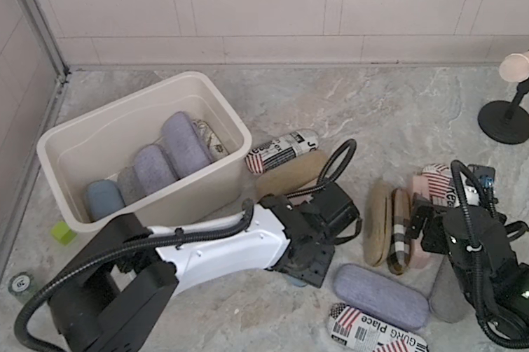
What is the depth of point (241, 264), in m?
0.572
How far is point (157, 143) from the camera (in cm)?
101.4
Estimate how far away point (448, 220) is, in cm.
63.5
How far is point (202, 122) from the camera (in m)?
1.035
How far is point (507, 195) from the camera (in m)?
1.008
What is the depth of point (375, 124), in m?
1.122
